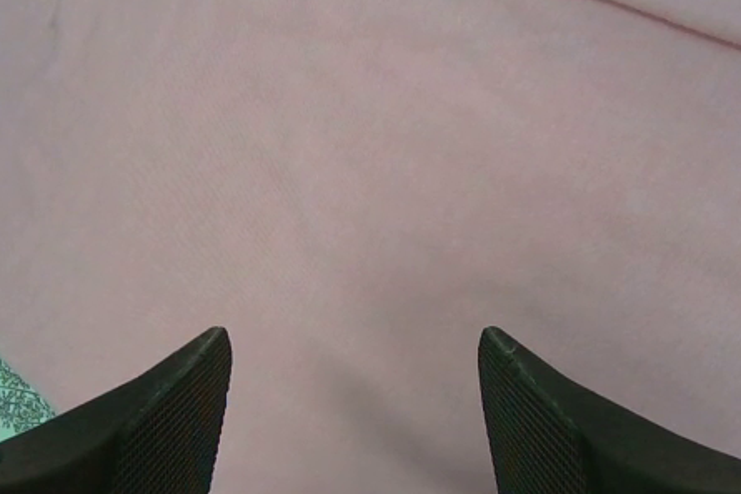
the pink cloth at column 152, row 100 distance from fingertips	16.0 centimetres
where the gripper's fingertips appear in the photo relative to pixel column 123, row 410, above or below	above
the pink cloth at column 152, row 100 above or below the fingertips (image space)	above
